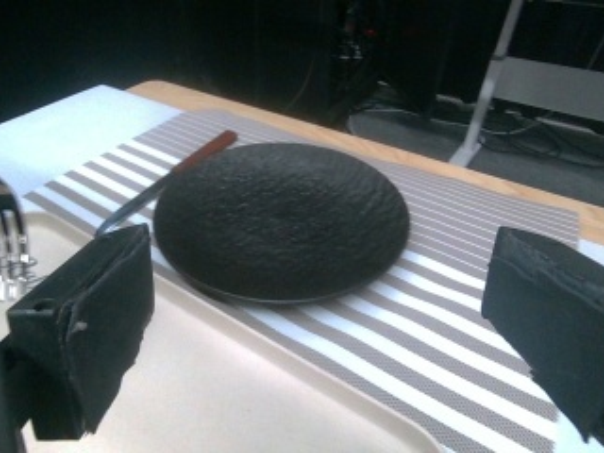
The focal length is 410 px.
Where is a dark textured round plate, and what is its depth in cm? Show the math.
Position in the image: (282, 219)
Edges: (153, 222), (408, 222)
Size in pixels = 408 − 153 = 255 px
True size ≈ 20.2 cm
Distance = focal length × true size / size in pixels = 410 × 20.2 / 255 = 32.5 cm
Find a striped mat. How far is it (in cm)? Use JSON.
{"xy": [463, 284], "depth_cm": 30.5}
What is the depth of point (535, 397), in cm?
23.7
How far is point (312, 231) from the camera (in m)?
0.338
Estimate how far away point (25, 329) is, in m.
0.060
